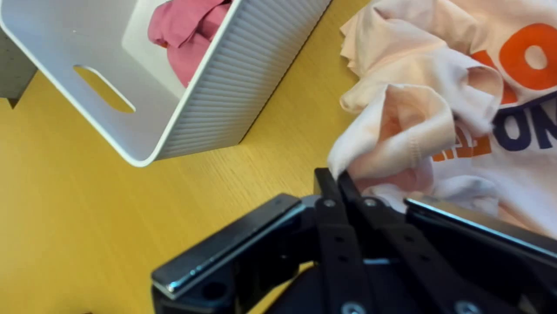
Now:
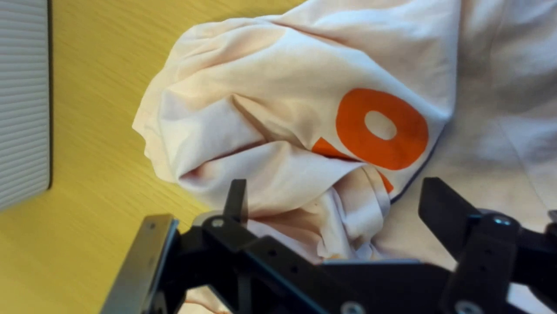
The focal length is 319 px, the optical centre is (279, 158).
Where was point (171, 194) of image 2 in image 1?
hidden
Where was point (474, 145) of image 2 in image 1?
out of view
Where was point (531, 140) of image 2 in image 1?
out of view
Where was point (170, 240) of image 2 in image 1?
on the gripper
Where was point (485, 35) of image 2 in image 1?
out of view
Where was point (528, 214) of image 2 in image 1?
out of view
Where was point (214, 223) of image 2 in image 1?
on the gripper
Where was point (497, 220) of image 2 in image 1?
on the gripper
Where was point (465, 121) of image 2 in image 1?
out of view
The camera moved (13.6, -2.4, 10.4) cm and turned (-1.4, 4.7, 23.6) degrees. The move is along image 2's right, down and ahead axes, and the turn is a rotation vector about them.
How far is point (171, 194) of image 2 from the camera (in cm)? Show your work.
Same point in image 1: hidden, so can't triangulate
Depth by eye ≈ 27.3 cm
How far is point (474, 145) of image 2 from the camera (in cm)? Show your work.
Same point in image 1: out of view, so can't triangulate
Depth by eye ≈ 19.2 cm
